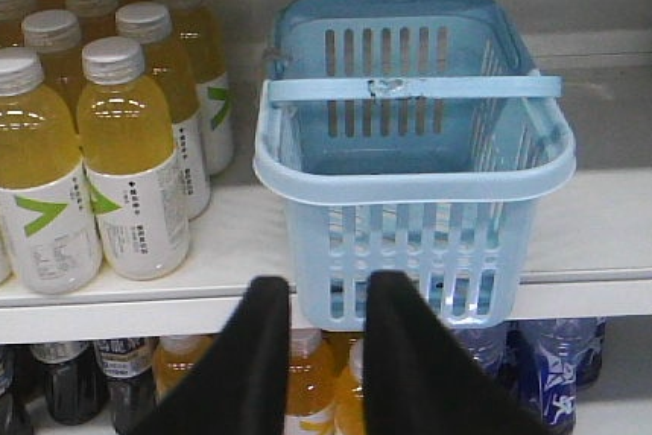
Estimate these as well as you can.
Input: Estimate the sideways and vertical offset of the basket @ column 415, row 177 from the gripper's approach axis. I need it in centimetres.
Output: Right 6 centimetres, down 11 centimetres.
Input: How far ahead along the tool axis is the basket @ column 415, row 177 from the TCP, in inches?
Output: 11 inches.
